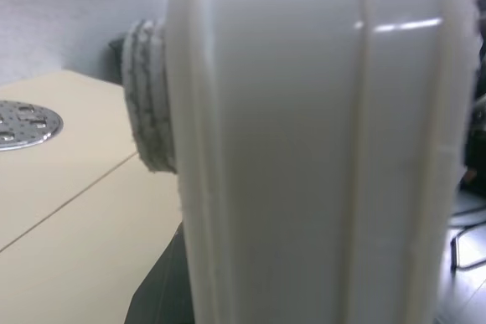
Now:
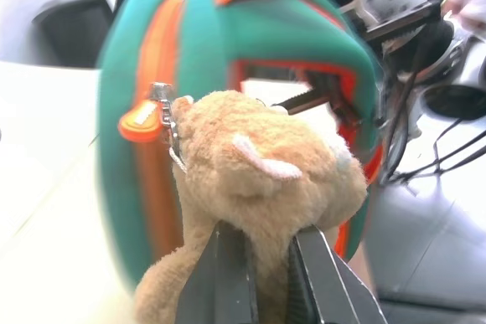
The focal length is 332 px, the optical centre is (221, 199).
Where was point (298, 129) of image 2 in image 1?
moved
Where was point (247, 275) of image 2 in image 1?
moved
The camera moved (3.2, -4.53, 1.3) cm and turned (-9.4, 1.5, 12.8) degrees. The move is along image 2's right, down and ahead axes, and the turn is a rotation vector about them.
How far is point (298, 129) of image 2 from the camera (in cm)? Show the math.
Match in image 1: it moved, so can't triangulate
Depth ≈ 8.3 cm
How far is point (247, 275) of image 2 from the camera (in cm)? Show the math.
Match in image 1: it moved, so can't triangulate
Depth ≈ 6.5 cm
